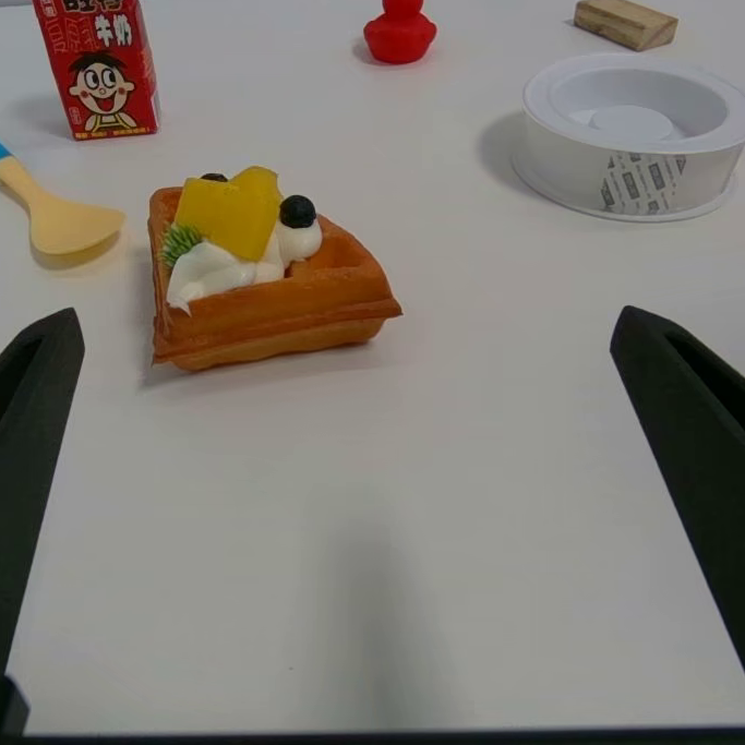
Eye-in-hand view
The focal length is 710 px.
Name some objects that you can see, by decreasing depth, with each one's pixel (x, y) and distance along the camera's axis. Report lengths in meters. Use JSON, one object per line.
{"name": "dark green object", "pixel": [297, 212], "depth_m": 0.243}
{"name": "dark green object", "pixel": [178, 240], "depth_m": 0.242}
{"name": "waffle with fruit", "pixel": [340, 295], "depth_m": 0.238}

